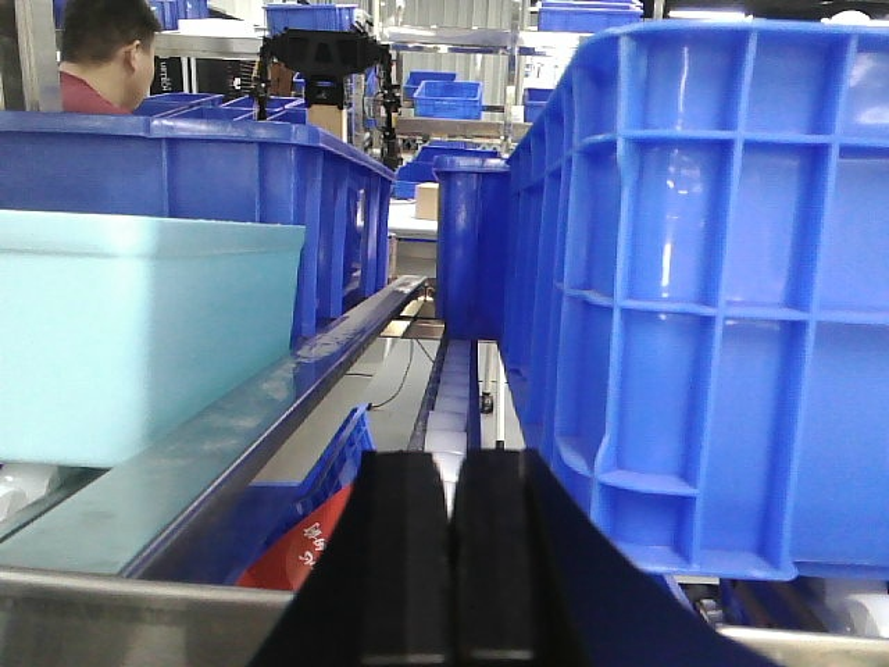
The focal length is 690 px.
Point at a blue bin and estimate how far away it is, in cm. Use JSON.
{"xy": [474, 225], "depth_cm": 63.3}
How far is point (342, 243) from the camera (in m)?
0.614
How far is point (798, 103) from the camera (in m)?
0.208
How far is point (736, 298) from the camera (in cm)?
21.9
